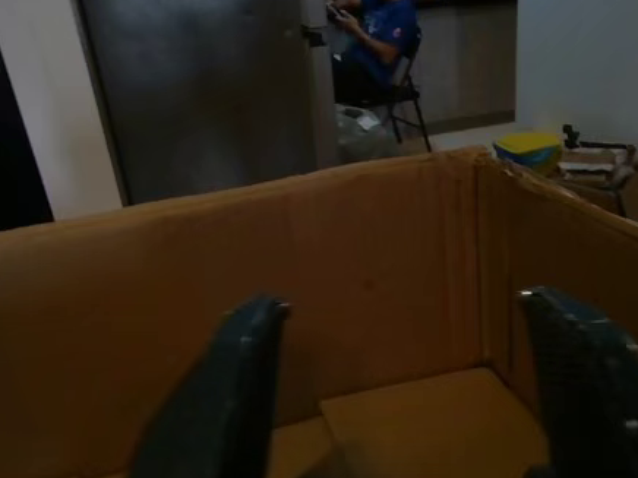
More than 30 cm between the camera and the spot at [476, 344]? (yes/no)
yes
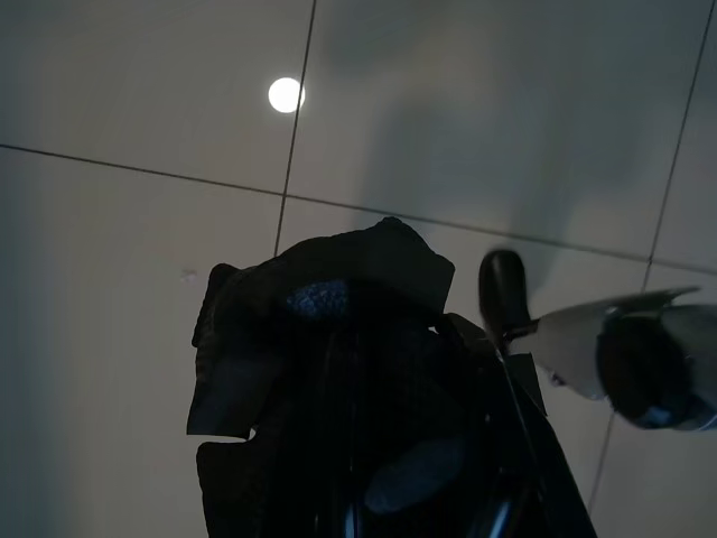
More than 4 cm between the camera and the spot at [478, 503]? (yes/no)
yes
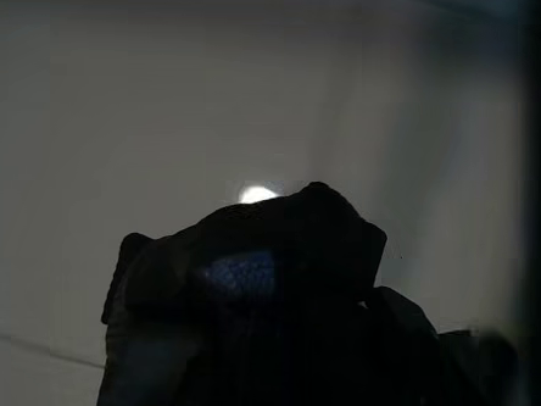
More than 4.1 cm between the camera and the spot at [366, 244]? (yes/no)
yes
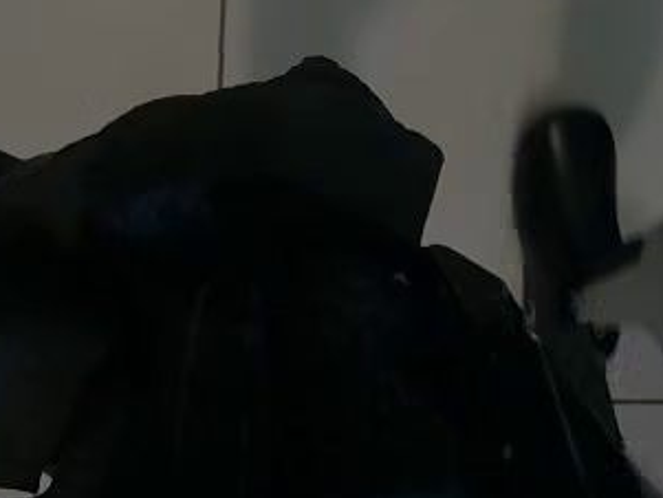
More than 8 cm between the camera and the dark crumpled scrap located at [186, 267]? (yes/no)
yes
